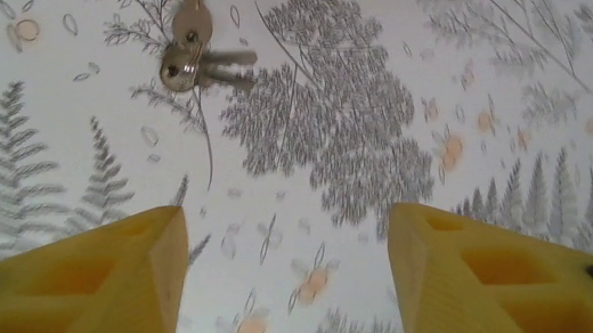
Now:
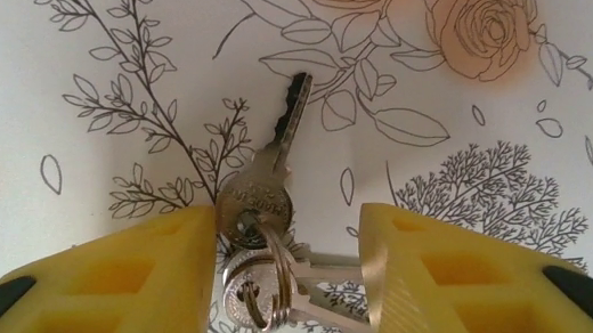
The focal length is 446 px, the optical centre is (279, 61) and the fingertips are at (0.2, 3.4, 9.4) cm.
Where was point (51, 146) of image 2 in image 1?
[67, 9]
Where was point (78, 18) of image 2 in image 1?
out of view
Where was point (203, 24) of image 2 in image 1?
out of view
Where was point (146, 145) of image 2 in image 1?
[119, 3]
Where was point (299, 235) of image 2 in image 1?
[213, 44]
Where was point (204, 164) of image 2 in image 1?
[153, 10]
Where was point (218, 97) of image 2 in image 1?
out of view
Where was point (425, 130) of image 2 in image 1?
out of view
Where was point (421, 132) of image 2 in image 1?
out of view
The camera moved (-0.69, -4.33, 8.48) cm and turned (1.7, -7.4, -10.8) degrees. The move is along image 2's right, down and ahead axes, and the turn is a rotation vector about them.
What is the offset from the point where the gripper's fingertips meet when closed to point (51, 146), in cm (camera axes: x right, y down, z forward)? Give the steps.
In image 1: (67, 9)
Lens distortion: small
Without the rotation = (67, 9) rotated by (-1.7, 7.4, 10.8) degrees = (146, -7)
Disparity in y = -7 − 146 = -153 px
Pixels from centre = -7 − 61 = -68 px
Depth = (focal length × move down − pixels from centre × move ahead) / disparity = (446 × (-4.33) − (-68) × 8.48) / (-153) = (-1931.18 − (-576.64)) / (-153) = -1354.54 / (-153) = 8.9 cm
Right of the camera = (x − centre x) × depth / focal length = (51 − 279) × 8.9 / 446 = -4.5 cm
Down from the camera = (y − centre y) × depth / focal length = (146 − 61) × 8.9 / 446 = 1.7 cm
From the fingertips = (right, down, depth) − fingertips = (-4.5, 1.7, 8.9) − (0.2, 3.4, 9.4) = (-4.7, -1.7, -0.5) cm
Would the fingertips close on that exact spot? no
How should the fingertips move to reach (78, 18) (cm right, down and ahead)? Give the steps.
In image 1: out of view, so can't triangulate
Depth by eye ≈ 8.7 cm
Right of the camera = (x − centre x) × depth / focal length = (78 − 279) × 8.7 / 446 = -3.9 cm
Down from the camera = (y − centre y) × depth / focal length = (18 − 61) × 8.7 / 446 = -0.8 cm
From the fingertips = (right, down, depth) − fingertips = (-3.9, -0.8, 8.7) − (0.2, 3.4, 9.4) = (-4.1, -4.2, -0.7) cm
Would the fingertips close on that exact spot? no
